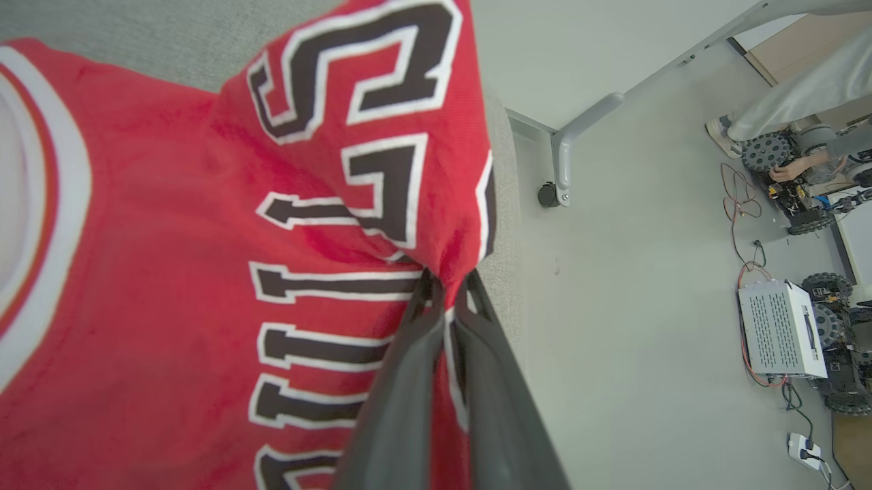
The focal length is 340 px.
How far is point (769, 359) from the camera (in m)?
1.136
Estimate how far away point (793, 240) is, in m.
1.779
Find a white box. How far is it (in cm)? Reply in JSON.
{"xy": [780, 331], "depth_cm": 112.2}
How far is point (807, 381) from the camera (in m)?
1.403
